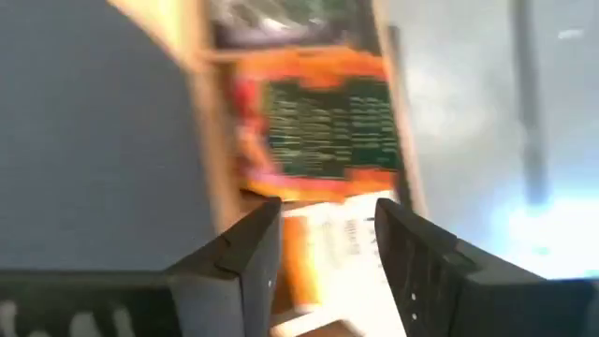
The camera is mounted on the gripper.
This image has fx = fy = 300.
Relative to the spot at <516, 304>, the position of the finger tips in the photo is higher.
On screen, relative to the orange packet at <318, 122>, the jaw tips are lower.
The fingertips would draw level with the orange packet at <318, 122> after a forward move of 1.5 in.
